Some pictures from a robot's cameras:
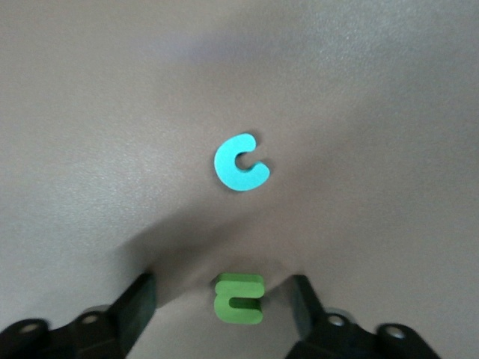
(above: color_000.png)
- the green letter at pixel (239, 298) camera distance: 5.9 in
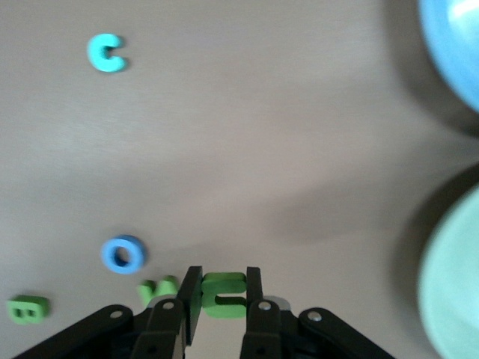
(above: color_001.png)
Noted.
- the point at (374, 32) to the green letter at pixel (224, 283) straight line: 7.4 in
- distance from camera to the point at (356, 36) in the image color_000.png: 4.9 in
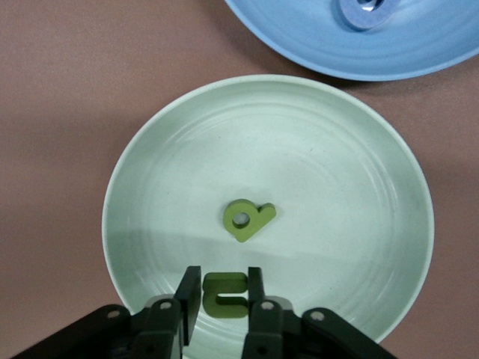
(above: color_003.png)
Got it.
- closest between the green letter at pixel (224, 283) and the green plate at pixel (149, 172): the green letter
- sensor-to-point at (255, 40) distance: 6.7 in
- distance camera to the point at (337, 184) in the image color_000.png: 5.4 in
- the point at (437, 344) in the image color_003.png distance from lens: 8.4 in
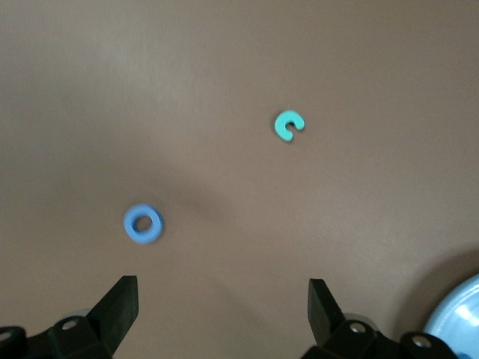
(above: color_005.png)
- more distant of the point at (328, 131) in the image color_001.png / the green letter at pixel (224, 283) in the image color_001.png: the point at (328, 131) in the image color_001.png
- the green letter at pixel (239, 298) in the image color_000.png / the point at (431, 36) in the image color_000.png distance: 5.9 in
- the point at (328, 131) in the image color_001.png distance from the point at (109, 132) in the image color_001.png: 6.5 in
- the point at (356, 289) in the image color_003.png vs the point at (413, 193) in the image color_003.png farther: the point at (356, 289) in the image color_003.png
